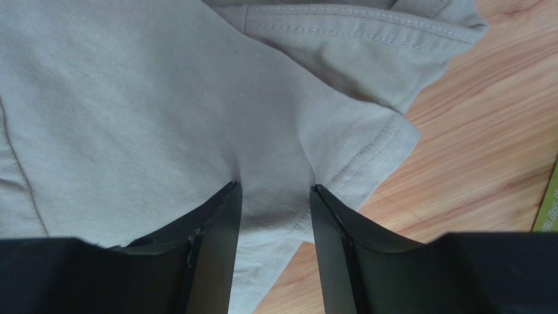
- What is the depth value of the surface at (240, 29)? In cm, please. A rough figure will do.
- 12 cm
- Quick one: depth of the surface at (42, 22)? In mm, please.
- 104 mm
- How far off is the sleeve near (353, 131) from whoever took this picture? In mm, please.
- 152 mm
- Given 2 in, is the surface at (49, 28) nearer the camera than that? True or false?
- false
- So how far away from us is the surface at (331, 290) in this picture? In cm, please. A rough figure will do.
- 9 cm
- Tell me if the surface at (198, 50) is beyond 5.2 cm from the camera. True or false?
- true
